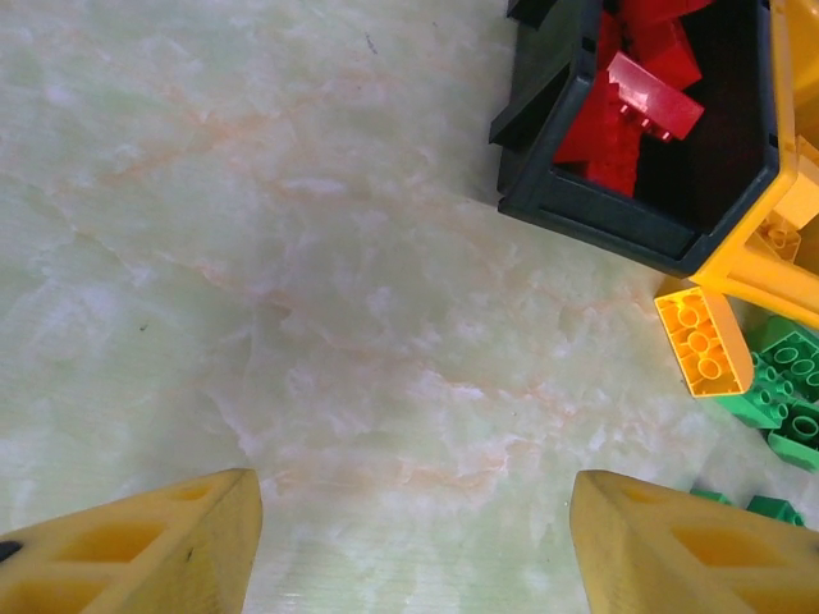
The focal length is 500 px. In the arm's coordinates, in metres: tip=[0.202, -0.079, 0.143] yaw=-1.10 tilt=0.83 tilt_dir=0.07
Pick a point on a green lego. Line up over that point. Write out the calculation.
Green lego: pixel (783, 511)
Going straight down, the gripper lands at: (293, 442)
Error right in the image ~ 0.283 m
Error up in the image ~ -0.037 m
Image right, in the arm's axes = (cos(yaw), sin(yaw)) = (cos(-1.10), sin(-1.10)) = (0.454, -0.891)
Image up, in the arm's axes = (-sin(yaw), cos(yaw)) = (0.891, 0.454)
Move = error right * image right + error up * image up = 0.283 * (0.454, -0.891) + (-0.037) * (0.891, 0.454) = (0.096, -0.269) m
New position = tip + move = (0.202, -0.079) + (0.096, -0.269) = (0.298, -0.348) m
Distance to move = sqrt(0.096**2 + (-0.269)**2) = 0.286 m
Already lined up (within 0.02 m)? 0.286 >= 0.02, so no
